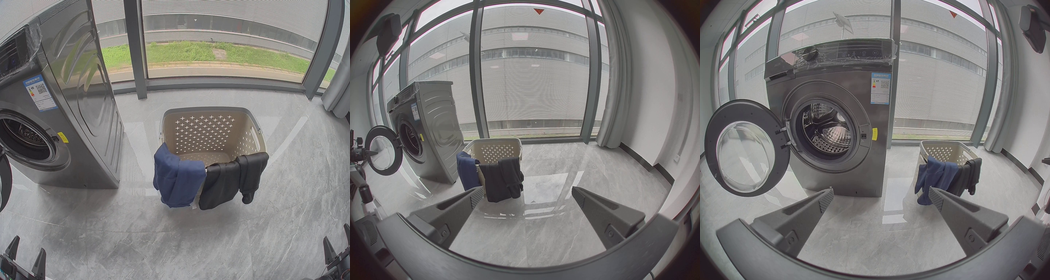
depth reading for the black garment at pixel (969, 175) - 45.6 cm
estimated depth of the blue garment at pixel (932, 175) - 46.0 cm
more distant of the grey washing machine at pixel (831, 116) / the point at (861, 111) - the grey washing machine at pixel (831, 116)
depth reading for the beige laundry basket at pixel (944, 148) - 68.8 cm
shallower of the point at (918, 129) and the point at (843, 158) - the point at (843, 158)
